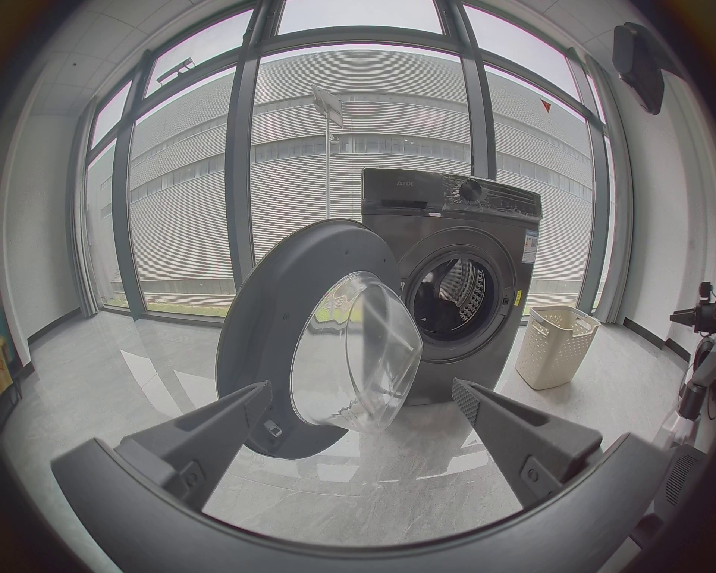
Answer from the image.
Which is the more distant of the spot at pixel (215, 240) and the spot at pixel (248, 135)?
The spot at pixel (215, 240).

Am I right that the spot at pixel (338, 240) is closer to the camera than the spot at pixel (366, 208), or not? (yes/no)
Yes.

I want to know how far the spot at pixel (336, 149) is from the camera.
0.968m.

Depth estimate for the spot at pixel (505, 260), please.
0.501m.

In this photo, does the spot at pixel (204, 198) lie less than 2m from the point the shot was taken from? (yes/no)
Yes.

